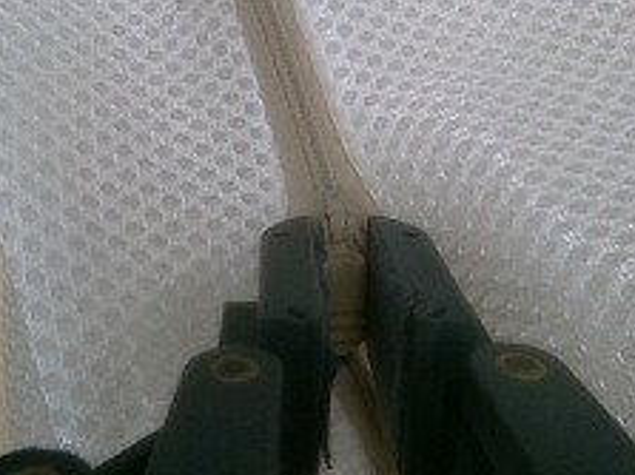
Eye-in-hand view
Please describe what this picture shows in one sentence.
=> A dark robotic gripper holds the pull of a beige zipper on a white mesh fabric item.
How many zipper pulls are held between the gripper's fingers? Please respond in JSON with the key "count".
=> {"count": 1}
What is the depth value of the surface at (x=391, y=69)?
=> 10.3 centimetres.
Say the depth of the surface at (x=334, y=260).
=> 9.4 centimetres.
Camera distance of the beige zipper at (x=277, y=66)?
=> 10.0 centimetres.
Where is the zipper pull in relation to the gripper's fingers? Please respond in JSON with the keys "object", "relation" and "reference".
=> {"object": "zipper pull", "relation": "between", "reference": "gripper fingers"}
Checking: how far is the surface at (x=4, y=118) from my camera right now?
=> 9.3 centimetres.
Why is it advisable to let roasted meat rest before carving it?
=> Resting helps the meat retain its juices when it is carved.
